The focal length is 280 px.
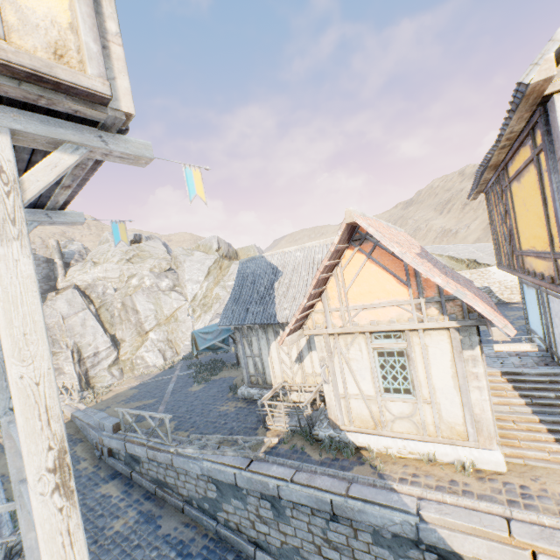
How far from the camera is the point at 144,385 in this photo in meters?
17.6

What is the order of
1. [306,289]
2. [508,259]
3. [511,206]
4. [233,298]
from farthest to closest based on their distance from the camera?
[233,298] > [306,289] > [508,259] > [511,206]

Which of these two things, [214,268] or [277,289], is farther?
[214,268]

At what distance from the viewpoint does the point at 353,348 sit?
784 centimetres

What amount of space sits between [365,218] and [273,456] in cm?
723

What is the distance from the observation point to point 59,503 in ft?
7.22

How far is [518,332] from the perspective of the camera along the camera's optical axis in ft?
48.8

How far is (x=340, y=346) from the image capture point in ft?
26.3

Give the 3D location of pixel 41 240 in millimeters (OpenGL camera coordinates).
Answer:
(-50721, 8469, -59562)

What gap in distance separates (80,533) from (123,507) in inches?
387

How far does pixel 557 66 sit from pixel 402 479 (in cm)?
812

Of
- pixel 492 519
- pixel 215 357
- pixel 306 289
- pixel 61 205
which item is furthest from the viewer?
pixel 215 357

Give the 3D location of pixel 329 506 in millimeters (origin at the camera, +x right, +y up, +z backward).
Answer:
(1123, -5137, -6359)

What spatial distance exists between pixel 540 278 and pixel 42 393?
8.01 meters

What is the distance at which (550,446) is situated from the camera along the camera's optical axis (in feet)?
20.8

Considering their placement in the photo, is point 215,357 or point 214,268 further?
point 214,268

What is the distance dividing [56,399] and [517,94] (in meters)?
6.37

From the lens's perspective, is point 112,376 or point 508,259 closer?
point 508,259

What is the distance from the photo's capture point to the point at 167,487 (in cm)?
970

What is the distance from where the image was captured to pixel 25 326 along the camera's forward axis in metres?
2.20

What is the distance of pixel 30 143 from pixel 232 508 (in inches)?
383

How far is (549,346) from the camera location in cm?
816

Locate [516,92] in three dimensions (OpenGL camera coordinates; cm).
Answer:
(322, 255, -380)
